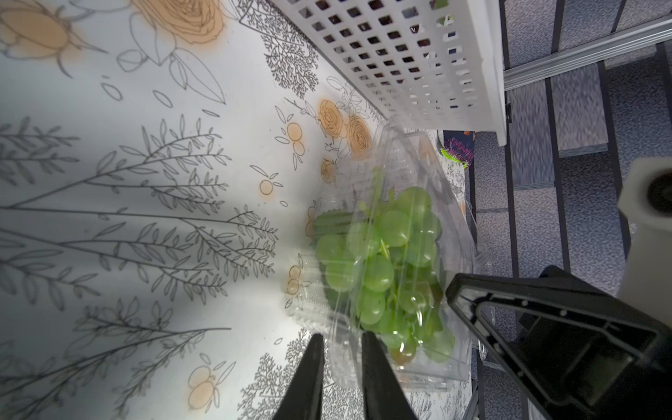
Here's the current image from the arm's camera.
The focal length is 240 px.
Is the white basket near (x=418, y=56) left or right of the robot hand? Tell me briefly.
Right, as far as I can tell.
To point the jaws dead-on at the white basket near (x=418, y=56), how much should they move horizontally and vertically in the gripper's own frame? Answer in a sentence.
Move 4.8 centimeters to the right and 10.1 centimeters up.
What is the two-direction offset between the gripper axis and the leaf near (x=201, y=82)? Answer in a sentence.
Aligning the claw with the leaf near (x=201, y=82) in gripper coordinates takes 6.4 centimeters to the left and 8.8 centimeters up.
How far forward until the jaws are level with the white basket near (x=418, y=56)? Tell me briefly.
Approx. 10.6 centimeters.
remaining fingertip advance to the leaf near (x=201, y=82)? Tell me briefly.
About 6.1 centimeters, forward only.
